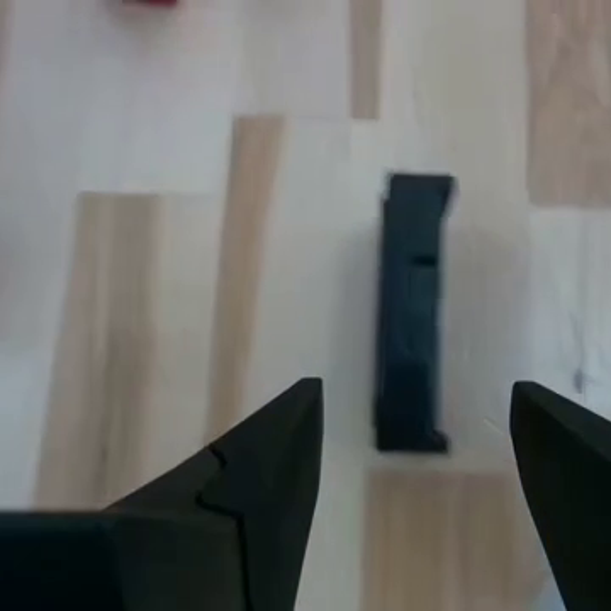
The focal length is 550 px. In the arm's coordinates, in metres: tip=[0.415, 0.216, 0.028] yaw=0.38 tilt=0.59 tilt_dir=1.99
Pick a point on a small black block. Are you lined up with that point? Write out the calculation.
Small black block: at (414, 291)
Going straight down, the gripper lands at: (410, 409)
Offset right in the picture ≈ 0.001 m
Offset up in the picture ≈ 0.027 m
Picture right, in the arm's axes = (cos(yaw), sin(yaw)) = (cos(0.38), sin(0.38)) = (0.929, 0.371)
Picture up, in the arm's axes = (-sin(yaw), cos(yaw)) = (-0.371, 0.929)
Move = offset right × picture right + offset up × picture up = 0.001 × (0.929, 0.371) + 0.027 × (-0.371, 0.929) = (-0.009, 0.025) m
Goal = tip + move = (0.415, 0.216) + (-0.009, 0.025) = (0.406, 0.241) m
Distance to move = √((-0.009)² + 0.025²) = 0.027 m
Lined up (within 0.02 m)? 0.027 ≥ 0.02, so no
